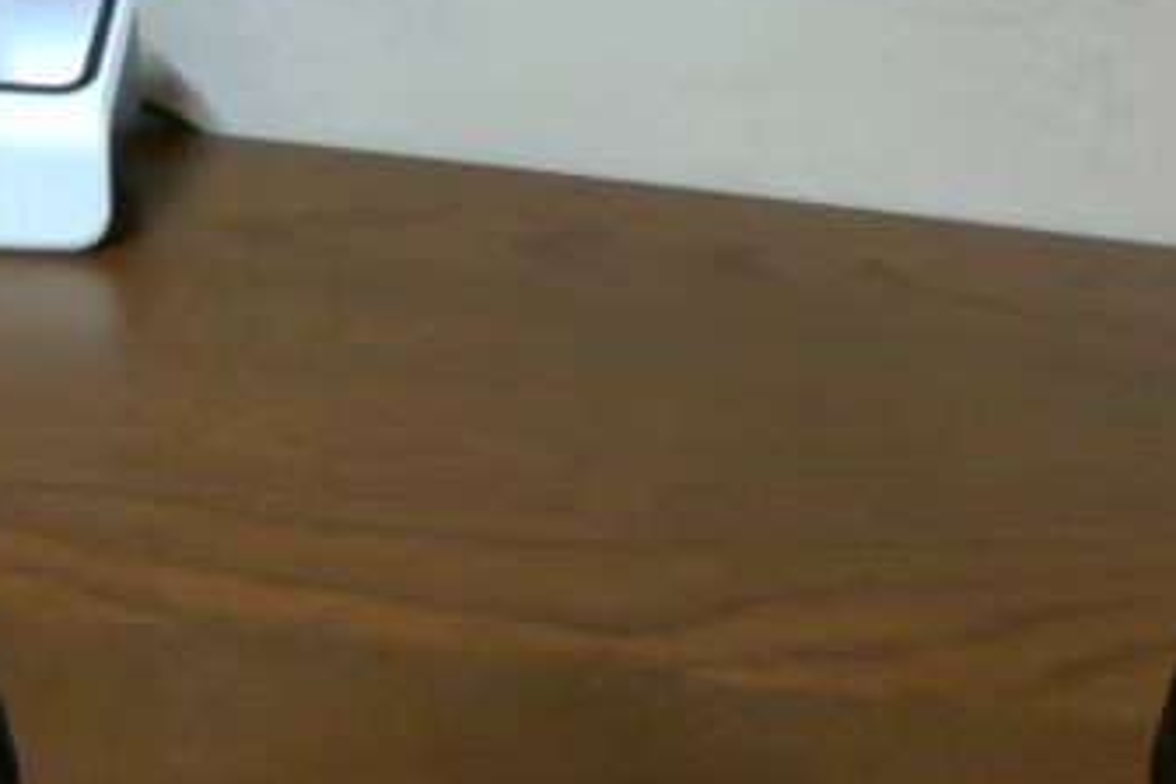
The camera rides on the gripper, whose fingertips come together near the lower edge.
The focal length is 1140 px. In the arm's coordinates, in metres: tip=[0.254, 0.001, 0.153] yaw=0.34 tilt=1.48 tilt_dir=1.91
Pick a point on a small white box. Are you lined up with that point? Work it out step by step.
Small white box: at (8, 106)
Where the gripper would land, going straight down: below the image
Gap right in the image ~ -0.220 m
Gap up in the image ~ 0.372 m
Image right, in the arm's axes = (cos(yaw), sin(yaw)) = (cos(0.34), sin(0.34)) = (0.943, 0.333)
Image up, in the arm's axes = (-sin(yaw), cos(yaw)) = (-0.333, 0.943)
Move = gap right * image right + gap up * image up = -0.220 * (0.943, 0.333) + 0.372 * (-0.333, 0.943) = (-0.331, 0.278) m
Target = tip + move = (0.254, 0.001) + (-0.331, 0.278) = (-0.077, 0.279) m
Distance to move = sqrt((-0.331)**2 + 0.278**2) = 0.432 m
Lined up (within 0.02 m)? 0.432 >= 0.02, so no
